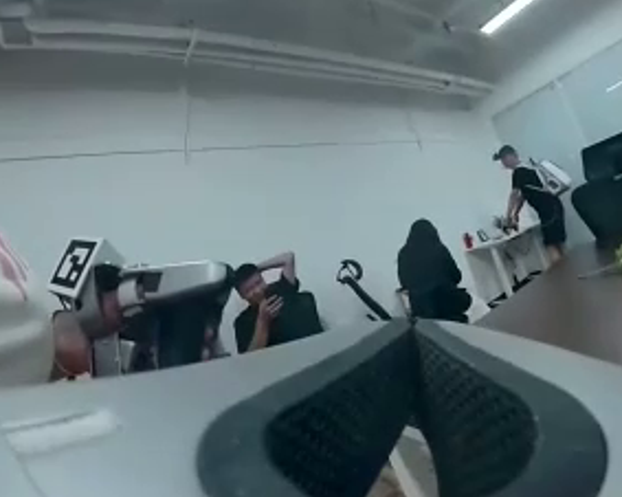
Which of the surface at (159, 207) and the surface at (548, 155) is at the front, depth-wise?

the surface at (159, 207)

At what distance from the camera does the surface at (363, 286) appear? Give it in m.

2.94 m

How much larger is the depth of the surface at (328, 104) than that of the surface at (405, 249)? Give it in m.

0.66 m

